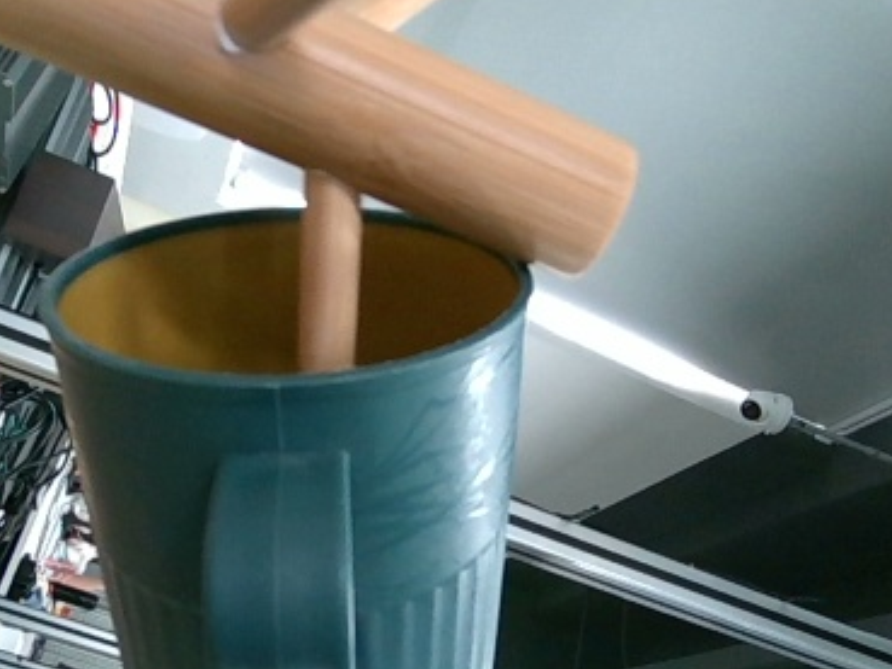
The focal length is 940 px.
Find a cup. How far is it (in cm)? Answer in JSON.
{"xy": [298, 527], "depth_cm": 12.3}
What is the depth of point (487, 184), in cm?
14.3
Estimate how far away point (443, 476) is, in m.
0.143
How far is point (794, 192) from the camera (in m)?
2.847
